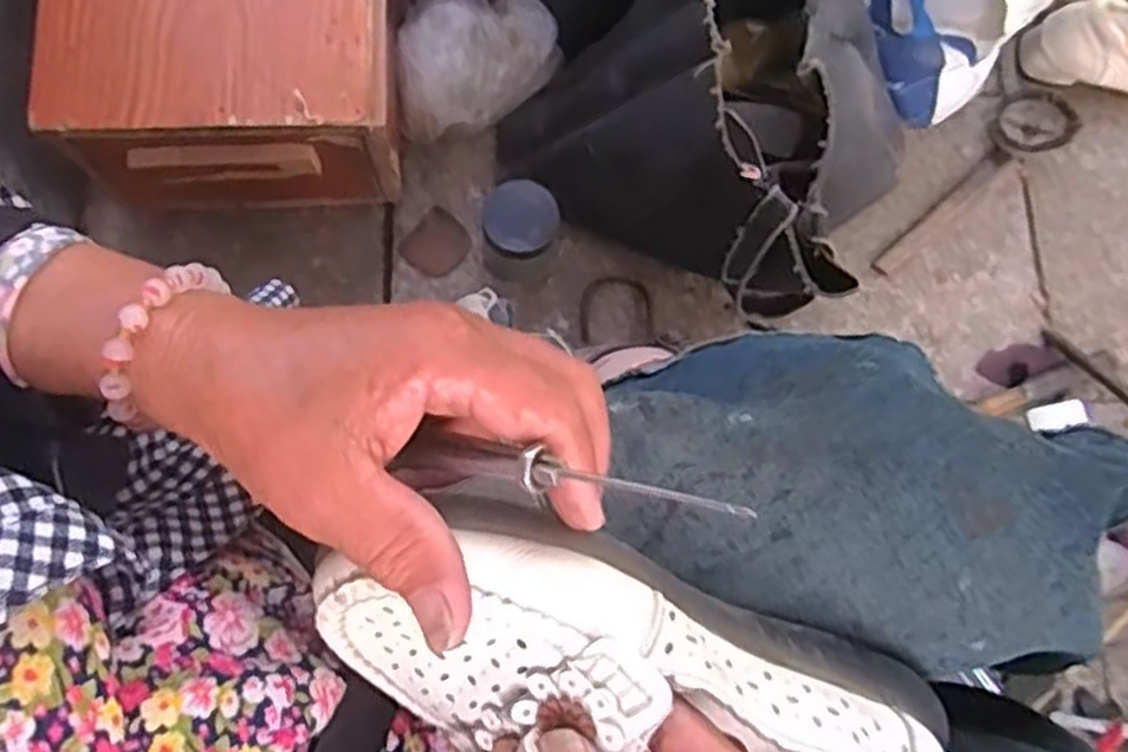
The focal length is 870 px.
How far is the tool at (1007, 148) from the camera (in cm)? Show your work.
Opposite edges: (870, 266), (1076, 110)
True size across the line of sight ≈ 24.1 cm
Size in pixels = √((1076 − 870)² + (266 − 110)²) = 258 px
Distance = focal length × true size / size in pixels = 870 × 24.1 / 258 = 81.3 cm
